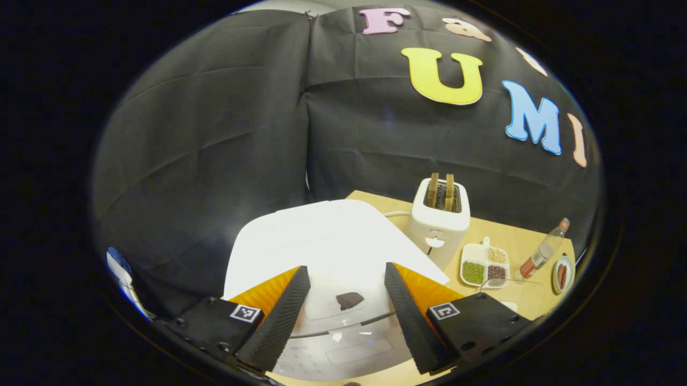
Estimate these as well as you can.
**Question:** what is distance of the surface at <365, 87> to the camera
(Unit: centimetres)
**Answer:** Maybe 59.0 cm.

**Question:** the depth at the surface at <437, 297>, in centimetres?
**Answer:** Close to 8.3 cm.

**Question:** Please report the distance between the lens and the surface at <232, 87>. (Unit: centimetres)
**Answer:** It's roughly 44.1 cm from the lens.

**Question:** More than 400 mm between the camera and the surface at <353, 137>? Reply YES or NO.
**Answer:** YES

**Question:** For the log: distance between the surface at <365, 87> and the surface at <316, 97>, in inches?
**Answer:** roughly 10.2 in

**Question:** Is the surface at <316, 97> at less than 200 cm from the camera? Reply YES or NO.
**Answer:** YES

